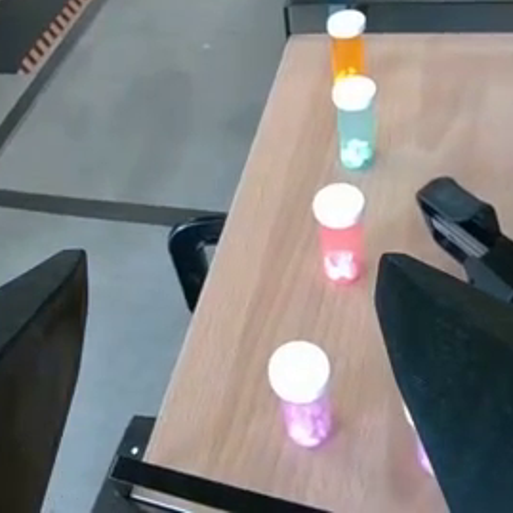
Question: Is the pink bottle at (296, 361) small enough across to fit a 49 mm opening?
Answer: Yep

